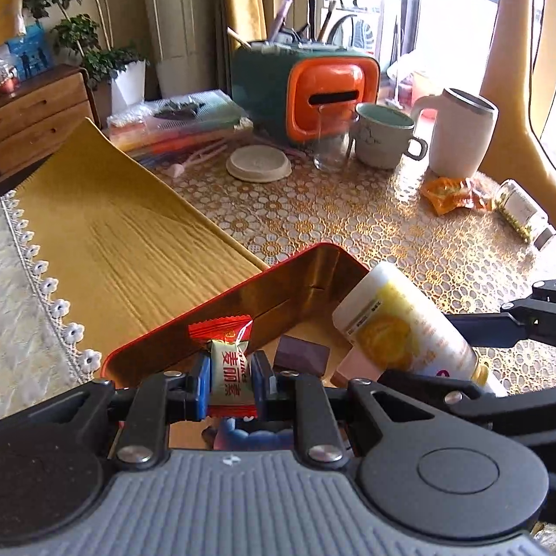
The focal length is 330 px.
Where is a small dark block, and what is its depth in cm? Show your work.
Location: (301, 358)
Edge pixels: (275, 352), (328, 362)
Span in the image = sqrt((328 - 275)**2 + (362 - 352)**2) = 54 px
True span ~ 3.7 cm
Depth = focal length * true span / span in the image = 330 * 3.7 / 54 = 22.6 cm
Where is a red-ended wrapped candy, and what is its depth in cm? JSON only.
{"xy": [229, 369], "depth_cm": 13.8}
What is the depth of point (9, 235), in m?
0.347
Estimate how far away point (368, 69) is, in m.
0.370
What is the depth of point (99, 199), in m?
0.374
